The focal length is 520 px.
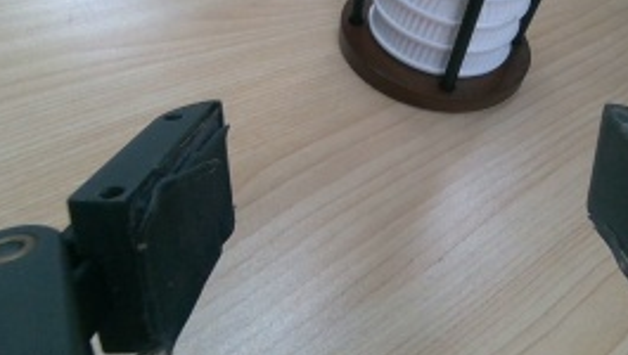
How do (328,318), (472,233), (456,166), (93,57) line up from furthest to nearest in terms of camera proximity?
(93,57) > (456,166) > (472,233) > (328,318)

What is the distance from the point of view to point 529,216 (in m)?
0.217

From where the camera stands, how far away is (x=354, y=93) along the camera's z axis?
256 mm

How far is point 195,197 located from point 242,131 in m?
0.145

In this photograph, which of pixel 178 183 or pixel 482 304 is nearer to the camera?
pixel 178 183

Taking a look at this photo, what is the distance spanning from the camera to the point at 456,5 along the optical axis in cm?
21.7

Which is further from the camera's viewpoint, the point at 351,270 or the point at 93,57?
the point at 93,57

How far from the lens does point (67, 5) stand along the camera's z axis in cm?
28.0

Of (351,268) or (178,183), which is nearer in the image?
(178,183)

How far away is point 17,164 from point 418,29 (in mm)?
177

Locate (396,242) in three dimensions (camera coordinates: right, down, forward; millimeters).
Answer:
(34, 26, 205)

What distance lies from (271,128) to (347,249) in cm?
6.9

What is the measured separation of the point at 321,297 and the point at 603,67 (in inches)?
8.85

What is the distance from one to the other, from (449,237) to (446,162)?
0.041m

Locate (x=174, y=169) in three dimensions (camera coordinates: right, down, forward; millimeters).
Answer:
(-22, -1, 87)

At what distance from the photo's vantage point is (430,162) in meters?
0.232

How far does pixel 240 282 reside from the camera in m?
0.191

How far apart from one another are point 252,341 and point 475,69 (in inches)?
6.40

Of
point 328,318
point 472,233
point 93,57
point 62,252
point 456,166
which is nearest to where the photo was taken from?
point 62,252

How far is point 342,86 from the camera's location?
25.8cm

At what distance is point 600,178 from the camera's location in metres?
0.096

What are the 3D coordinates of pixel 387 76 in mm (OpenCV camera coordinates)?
(36, -50, 248)

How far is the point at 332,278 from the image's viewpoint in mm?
195
